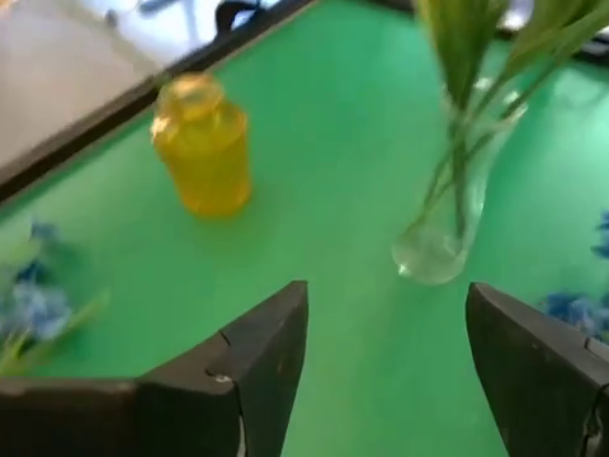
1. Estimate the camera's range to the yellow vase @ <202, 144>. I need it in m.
0.313 m.
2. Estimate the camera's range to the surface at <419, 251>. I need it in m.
0.328 m.
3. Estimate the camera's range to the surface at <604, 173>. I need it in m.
0.396 m.
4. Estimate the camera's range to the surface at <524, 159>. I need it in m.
0.410 m.
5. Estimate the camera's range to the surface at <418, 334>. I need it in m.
0.285 m.
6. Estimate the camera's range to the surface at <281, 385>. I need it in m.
0.083 m.
